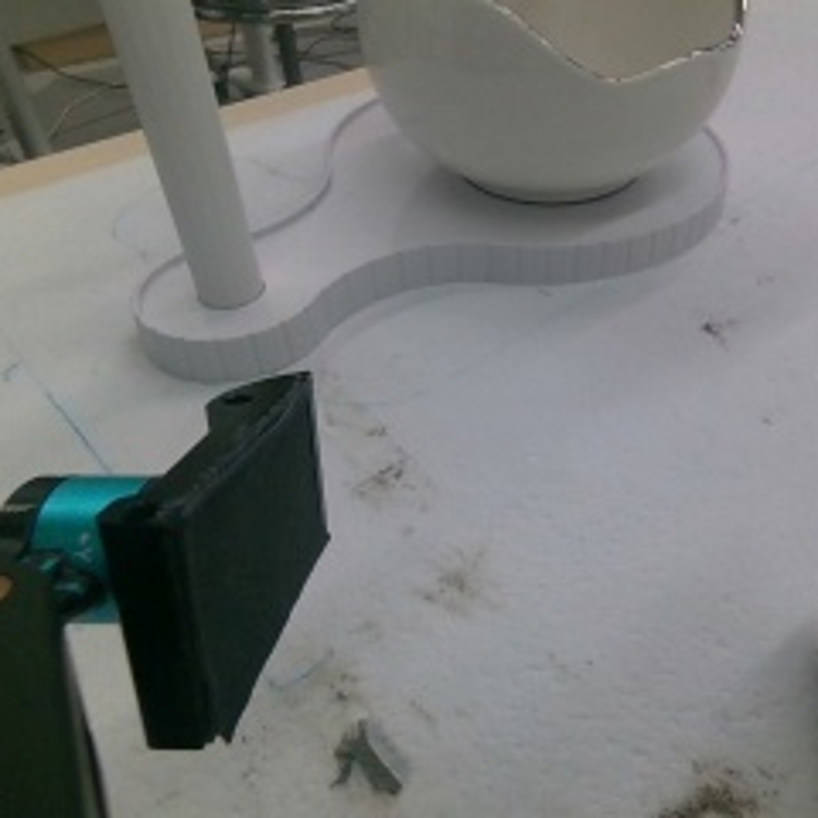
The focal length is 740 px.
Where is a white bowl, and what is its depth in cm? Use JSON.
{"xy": [547, 93], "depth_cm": 22.2}
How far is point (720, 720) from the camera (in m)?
0.15
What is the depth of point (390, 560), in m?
0.17
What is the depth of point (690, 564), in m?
0.18
